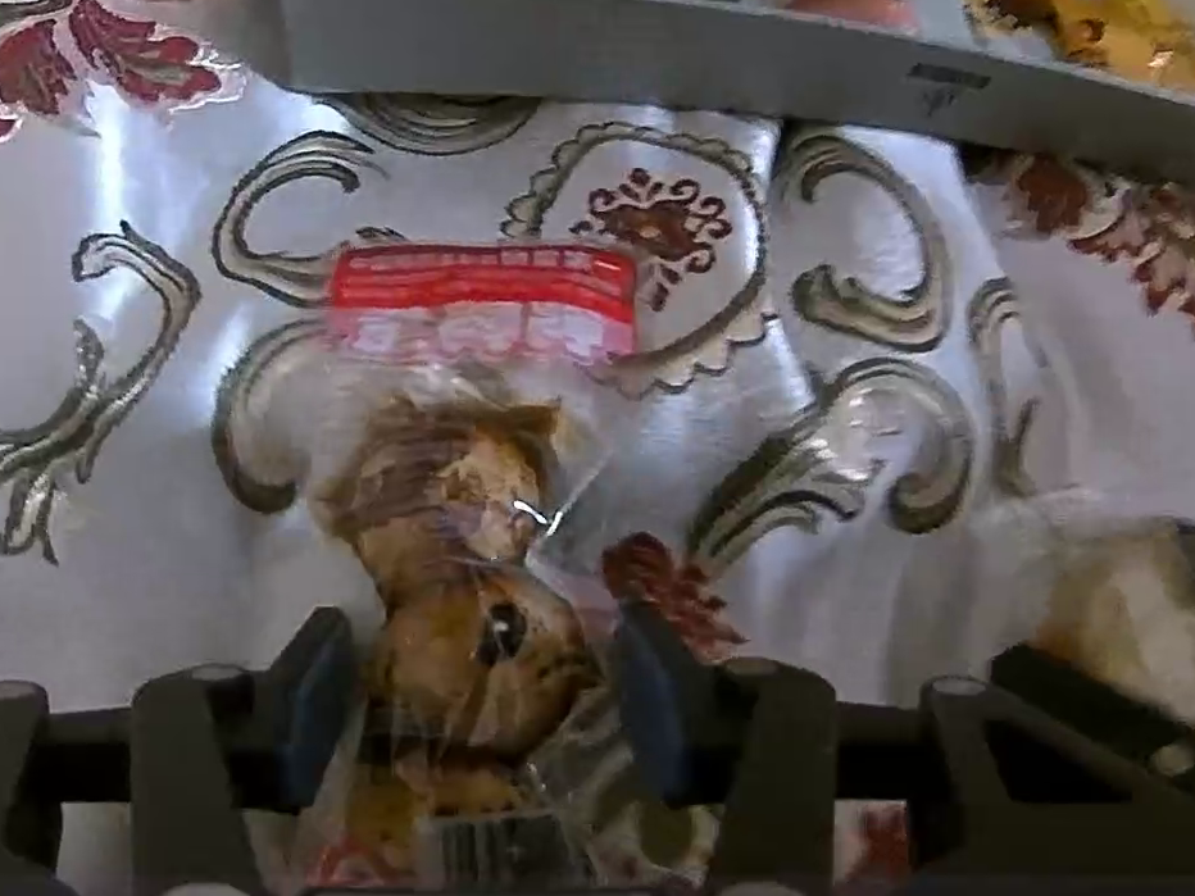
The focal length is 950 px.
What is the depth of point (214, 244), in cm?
20.3
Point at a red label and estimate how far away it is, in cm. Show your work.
Pixel: (400, 301)
Endpoints: (330, 301), (634, 305)
Size in the image = √((634 - 330)² + (305 - 301)²) = 304 px
True size ≈ 5.8 cm
Distance from the camera = focal length × true size / size in the image = 950 × 5.8 / 304 = 18.1 cm
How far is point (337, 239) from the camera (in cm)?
21.3
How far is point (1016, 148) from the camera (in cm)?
23.5
